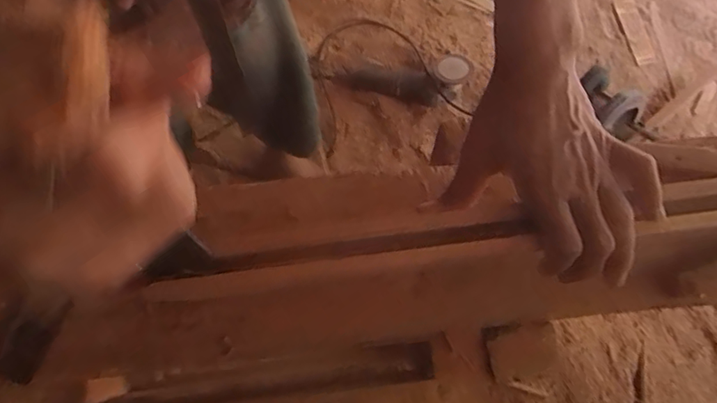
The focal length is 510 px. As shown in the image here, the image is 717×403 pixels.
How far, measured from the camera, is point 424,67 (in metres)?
1.280

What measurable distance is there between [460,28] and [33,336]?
1.193 m

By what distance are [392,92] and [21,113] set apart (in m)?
1.175

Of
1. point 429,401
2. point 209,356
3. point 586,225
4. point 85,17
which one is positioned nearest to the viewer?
point 85,17

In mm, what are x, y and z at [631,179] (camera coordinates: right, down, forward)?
(192, -16, 373)

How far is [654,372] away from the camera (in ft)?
3.591

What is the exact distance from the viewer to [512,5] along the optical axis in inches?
13.49

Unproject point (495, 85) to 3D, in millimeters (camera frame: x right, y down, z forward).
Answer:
(96, -82, 366)

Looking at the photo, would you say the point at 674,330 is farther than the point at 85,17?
Yes

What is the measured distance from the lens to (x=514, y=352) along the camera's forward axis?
50.0 cm

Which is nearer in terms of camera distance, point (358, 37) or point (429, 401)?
point (429, 401)

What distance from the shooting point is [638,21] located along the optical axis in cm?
134.7

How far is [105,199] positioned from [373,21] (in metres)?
1.257

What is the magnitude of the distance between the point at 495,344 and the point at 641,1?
1246 mm

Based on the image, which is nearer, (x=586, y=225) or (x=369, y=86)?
(x=586, y=225)

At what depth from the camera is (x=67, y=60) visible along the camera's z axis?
0.477 feet

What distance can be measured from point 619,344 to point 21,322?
1.059m

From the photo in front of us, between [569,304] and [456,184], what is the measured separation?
0.197m

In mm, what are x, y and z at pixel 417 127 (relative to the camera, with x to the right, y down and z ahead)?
(142, -183, 1258)

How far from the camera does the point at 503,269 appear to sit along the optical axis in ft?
1.592

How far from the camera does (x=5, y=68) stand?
0.475 ft

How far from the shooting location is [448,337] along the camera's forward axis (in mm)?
504

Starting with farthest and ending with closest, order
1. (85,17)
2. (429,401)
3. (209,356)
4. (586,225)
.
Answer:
(429,401) > (209,356) > (586,225) > (85,17)
